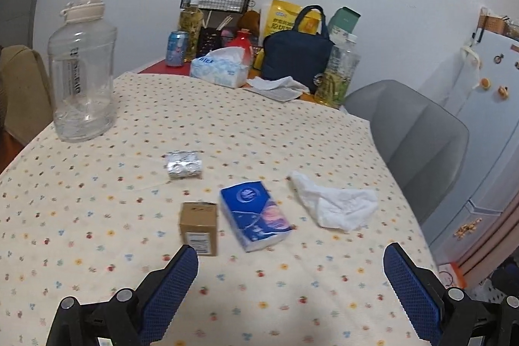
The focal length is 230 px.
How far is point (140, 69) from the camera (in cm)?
55.1
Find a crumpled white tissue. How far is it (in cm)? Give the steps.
Pixel: (337, 205)
Opposite edges: (297, 196), (371, 214)
Apparent size = √((371 − 297)² + (214 − 196)²) = 76 px
Actual size ≈ 9.5 cm
Depth = focal length × actual size / apparent size = 230 × 9.5 / 76 = 28.8 cm
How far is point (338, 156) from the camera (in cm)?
43.0
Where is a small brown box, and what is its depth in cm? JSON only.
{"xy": [199, 226], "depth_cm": 17.3}
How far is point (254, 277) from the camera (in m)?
0.200
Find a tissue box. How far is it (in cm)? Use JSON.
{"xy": [219, 70], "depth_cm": 51.7}
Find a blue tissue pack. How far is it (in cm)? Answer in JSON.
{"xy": [253, 215], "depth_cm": 23.1}
